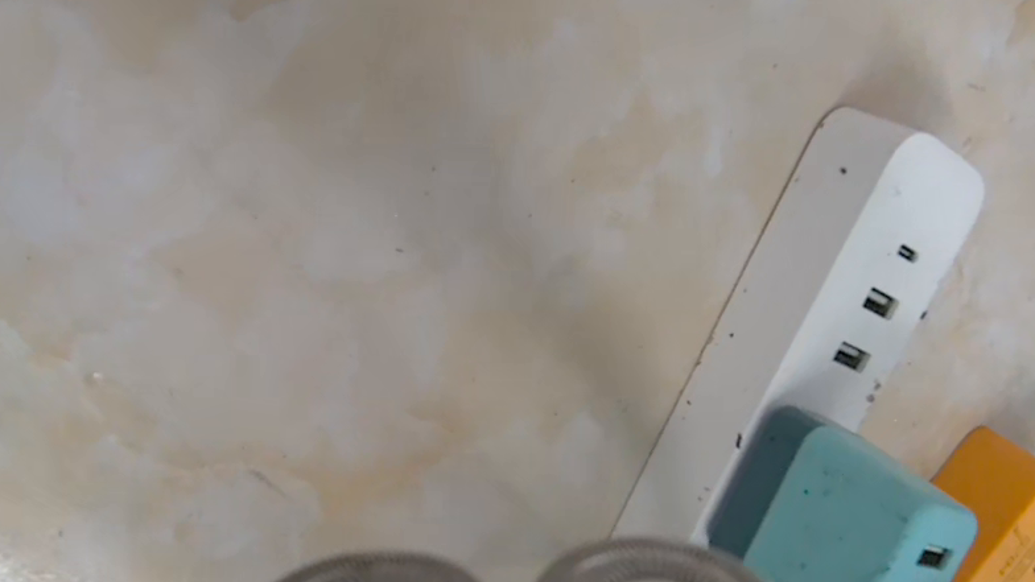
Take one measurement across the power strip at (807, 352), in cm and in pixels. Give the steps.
Real span ≈ 4.4 cm
Opposite edges: (723, 308), (878, 389)
Span in the image = √((878 − 723)² + (389 − 308)²) = 175 px
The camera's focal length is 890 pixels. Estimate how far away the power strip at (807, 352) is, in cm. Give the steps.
Depth = focal length × real span / span in the image = 890 × 4.4 / 175 = 22.4 cm
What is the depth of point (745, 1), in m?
0.20
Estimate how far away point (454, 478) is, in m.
0.21
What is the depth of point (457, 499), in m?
0.21
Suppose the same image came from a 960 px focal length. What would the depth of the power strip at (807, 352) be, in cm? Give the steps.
Depth = focal length × real span / span in the image = 960 × 4.4 / 175 = 24.1 cm
